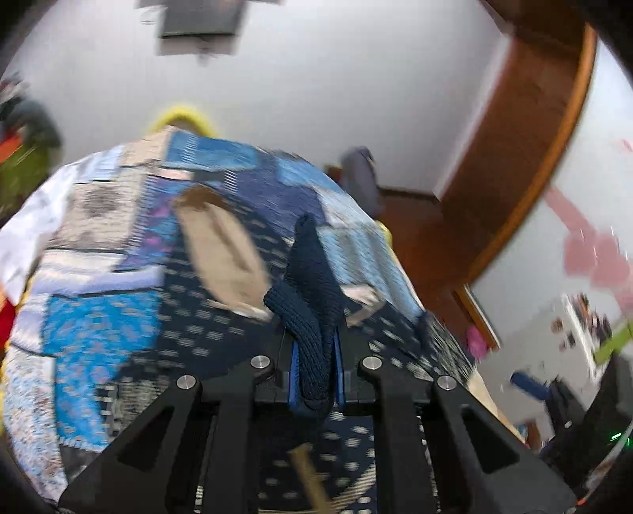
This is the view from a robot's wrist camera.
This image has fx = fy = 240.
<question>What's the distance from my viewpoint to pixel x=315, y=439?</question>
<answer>0.214 m.</answer>
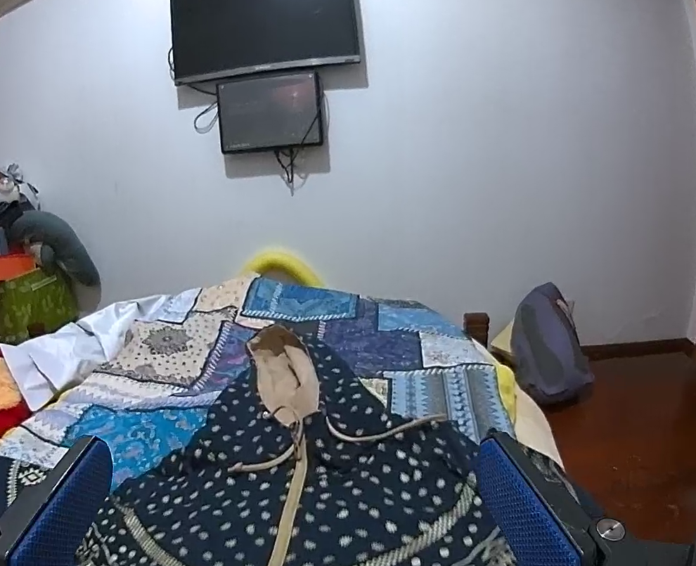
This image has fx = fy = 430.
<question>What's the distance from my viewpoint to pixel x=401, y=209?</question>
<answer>1.721 m.</answer>
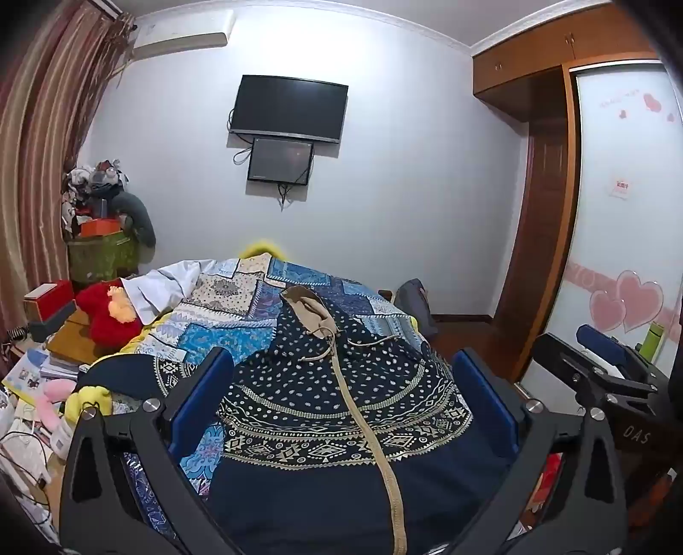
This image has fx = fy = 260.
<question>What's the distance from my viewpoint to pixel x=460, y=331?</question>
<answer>2.103 m.</answer>
